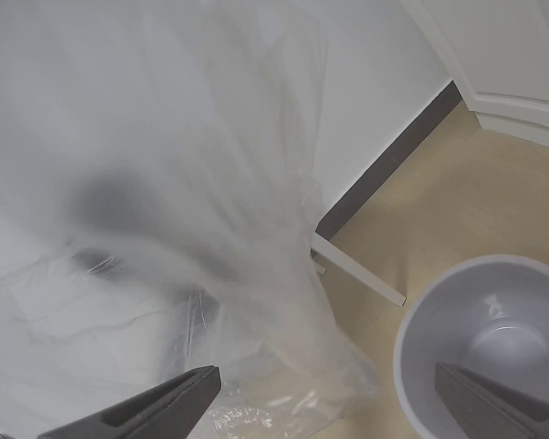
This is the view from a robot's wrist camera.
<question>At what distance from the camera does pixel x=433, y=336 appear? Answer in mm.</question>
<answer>256 mm</answer>
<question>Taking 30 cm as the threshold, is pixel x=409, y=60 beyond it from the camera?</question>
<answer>Yes</answer>
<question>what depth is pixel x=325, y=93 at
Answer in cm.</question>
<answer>70.1 cm</answer>
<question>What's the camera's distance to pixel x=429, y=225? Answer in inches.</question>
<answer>22.2 in</answer>
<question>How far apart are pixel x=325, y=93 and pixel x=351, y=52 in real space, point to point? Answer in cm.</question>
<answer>16.3 cm</answer>
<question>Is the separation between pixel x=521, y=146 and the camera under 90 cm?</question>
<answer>Yes</answer>
